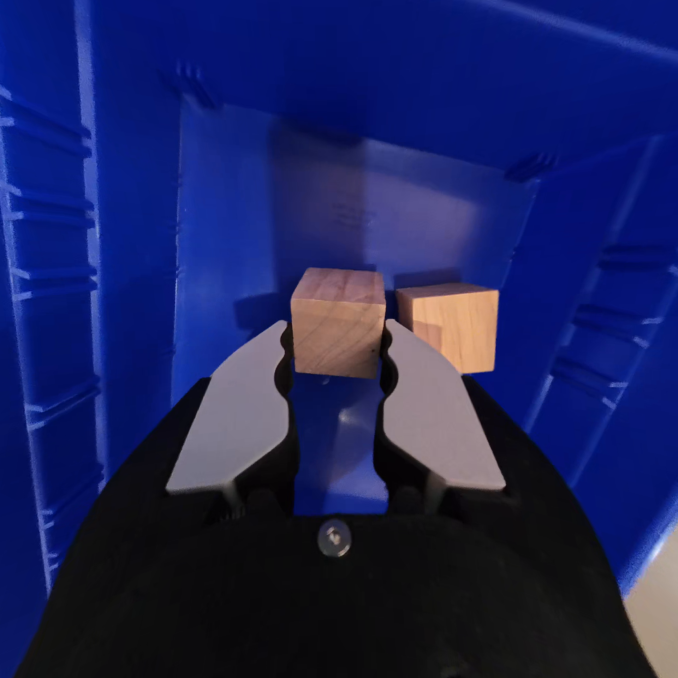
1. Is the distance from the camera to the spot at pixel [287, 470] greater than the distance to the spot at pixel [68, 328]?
no
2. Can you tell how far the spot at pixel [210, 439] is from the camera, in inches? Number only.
2.9
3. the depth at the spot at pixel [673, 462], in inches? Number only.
3.3
